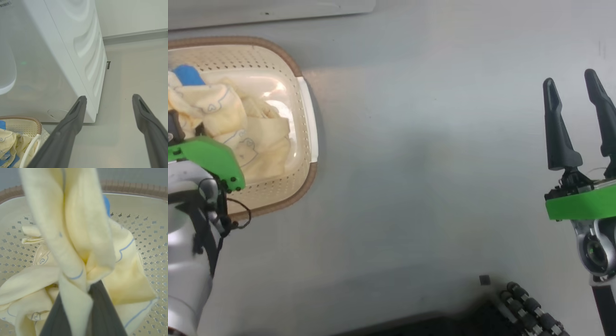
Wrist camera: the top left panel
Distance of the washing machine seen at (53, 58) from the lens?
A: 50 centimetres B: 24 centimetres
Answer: B
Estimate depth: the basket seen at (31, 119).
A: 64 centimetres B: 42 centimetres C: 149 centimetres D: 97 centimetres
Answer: B
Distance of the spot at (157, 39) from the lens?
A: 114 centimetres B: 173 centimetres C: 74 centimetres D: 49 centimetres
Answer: C
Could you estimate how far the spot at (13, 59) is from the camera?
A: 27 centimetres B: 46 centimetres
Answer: A
